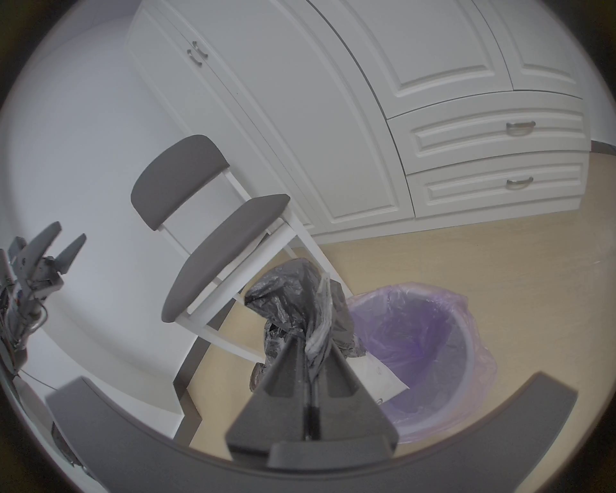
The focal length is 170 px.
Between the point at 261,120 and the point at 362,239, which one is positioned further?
the point at 362,239

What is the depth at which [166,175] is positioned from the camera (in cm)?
45.6

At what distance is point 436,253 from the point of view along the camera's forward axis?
19.70 inches

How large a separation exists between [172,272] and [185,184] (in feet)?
1.75

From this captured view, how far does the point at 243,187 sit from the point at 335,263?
1.950 feet

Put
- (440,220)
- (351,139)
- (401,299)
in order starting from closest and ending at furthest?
(401,299) < (351,139) < (440,220)

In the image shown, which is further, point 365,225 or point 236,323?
point 236,323

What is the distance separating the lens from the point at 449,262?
1.471 feet

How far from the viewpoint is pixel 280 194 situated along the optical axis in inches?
14.15

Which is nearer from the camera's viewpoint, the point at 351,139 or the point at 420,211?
the point at 351,139

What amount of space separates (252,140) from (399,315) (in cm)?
73.4

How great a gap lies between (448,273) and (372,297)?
1.181 feet

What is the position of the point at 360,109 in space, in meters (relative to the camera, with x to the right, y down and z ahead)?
(0.148, -0.385, 0.373)

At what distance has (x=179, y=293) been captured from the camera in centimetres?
29.4

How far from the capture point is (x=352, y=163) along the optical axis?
1.680 ft

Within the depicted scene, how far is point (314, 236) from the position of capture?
0.90 m

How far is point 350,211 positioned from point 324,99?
42.0 cm

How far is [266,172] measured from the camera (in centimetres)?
67.1

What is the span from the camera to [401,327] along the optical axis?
27.7 cm

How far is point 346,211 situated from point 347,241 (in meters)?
0.19

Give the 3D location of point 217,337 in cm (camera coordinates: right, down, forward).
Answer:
(-22.0, 22.0, 34.2)

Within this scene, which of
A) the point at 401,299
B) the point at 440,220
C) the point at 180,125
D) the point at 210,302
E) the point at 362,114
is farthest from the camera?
the point at 180,125

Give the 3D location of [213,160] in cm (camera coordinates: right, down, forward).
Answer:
(-35.0, -32.1, 52.4)
